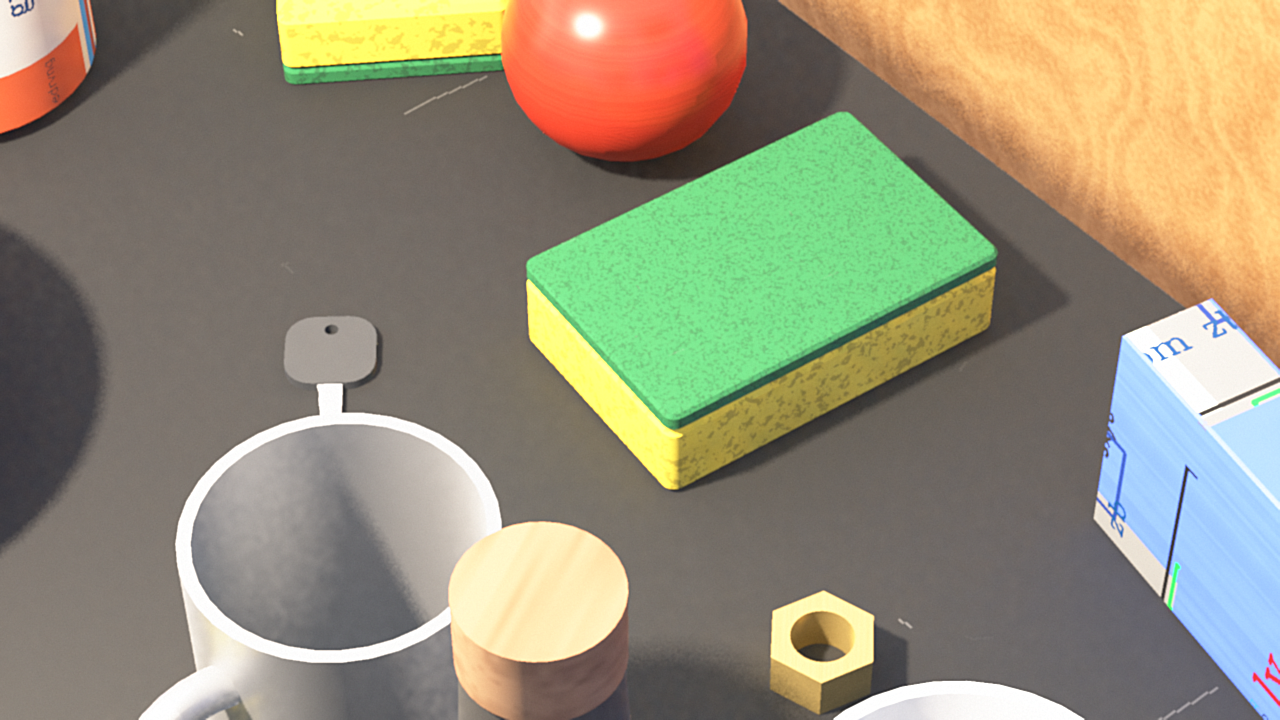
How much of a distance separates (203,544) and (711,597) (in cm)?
16.8

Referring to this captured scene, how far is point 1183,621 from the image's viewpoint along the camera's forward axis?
0.801m

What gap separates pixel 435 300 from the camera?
2.903 feet

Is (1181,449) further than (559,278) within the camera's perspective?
No

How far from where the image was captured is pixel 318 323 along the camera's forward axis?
34.44 inches

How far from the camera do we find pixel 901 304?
84.1 cm

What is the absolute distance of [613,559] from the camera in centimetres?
52.0

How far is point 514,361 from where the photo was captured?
2.849 ft

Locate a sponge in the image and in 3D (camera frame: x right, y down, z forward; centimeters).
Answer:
(759,297), at (3.3, -1.7, 84.2)

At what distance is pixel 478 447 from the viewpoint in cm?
84.6

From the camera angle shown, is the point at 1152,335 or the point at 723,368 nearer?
the point at 1152,335

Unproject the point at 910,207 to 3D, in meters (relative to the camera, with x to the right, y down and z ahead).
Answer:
(0.076, -0.043, 0.866)

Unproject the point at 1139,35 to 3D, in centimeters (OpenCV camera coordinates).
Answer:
(20.7, -13.4, 127.6)

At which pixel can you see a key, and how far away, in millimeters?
(330, 357), 866 millimeters

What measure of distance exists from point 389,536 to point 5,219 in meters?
0.237

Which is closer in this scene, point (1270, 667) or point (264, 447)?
point (264, 447)

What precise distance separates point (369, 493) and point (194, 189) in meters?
0.227

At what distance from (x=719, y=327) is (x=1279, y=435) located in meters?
0.160

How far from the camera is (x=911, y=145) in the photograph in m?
0.929
